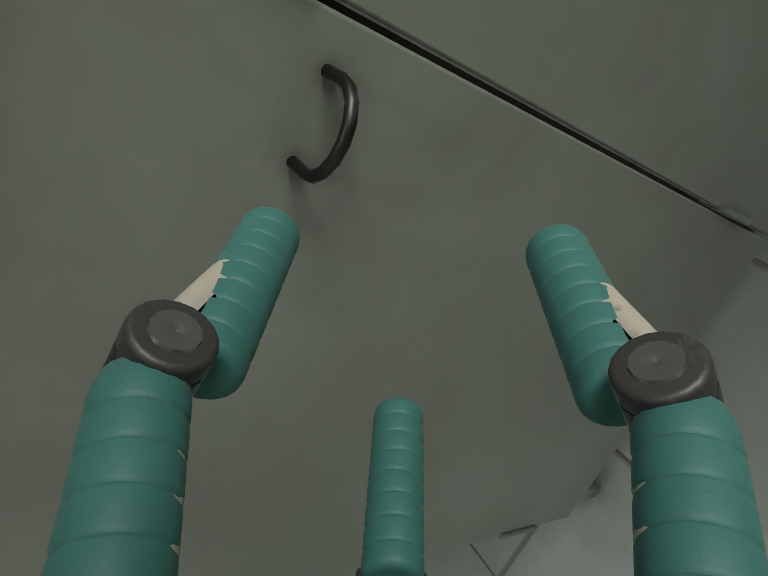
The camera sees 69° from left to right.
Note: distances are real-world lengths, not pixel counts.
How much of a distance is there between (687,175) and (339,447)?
1.051 feet

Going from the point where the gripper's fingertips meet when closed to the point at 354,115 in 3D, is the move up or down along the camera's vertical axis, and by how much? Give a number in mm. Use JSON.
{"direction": "up", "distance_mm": 75}

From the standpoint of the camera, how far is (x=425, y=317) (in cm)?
34.3

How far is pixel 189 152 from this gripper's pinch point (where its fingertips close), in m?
0.134

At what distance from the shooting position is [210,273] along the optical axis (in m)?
0.100

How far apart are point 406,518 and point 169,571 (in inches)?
2.90

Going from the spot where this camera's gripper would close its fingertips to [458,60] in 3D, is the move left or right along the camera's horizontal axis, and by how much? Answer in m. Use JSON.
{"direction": "right", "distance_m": 0.029}

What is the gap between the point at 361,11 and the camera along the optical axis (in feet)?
0.735

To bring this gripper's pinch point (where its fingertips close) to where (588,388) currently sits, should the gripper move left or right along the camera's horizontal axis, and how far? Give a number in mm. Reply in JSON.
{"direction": "right", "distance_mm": 26}

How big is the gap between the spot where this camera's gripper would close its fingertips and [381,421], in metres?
0.033

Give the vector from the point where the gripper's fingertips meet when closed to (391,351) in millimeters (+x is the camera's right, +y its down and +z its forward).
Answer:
(-1, 29, 213)

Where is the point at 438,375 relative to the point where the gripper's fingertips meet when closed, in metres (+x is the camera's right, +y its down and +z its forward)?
(0.032, 0.050, 0.253)

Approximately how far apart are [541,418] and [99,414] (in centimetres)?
47.8

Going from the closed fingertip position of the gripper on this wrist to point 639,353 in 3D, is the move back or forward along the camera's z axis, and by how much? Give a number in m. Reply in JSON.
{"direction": "back", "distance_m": 0.048}

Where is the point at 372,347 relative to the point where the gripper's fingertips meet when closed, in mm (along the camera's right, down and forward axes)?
(-12, 25, 202)

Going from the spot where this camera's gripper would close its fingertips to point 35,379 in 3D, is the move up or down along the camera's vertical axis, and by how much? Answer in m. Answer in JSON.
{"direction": "down", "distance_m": 0.028}

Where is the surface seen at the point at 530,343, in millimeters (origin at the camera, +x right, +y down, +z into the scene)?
(111, 42, 424)

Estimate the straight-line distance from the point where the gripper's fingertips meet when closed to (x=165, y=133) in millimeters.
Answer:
135

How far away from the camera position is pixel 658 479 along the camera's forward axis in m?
0.068

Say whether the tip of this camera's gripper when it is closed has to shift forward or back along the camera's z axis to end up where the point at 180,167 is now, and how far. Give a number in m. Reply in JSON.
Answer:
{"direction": "forward", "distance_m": 0.088}
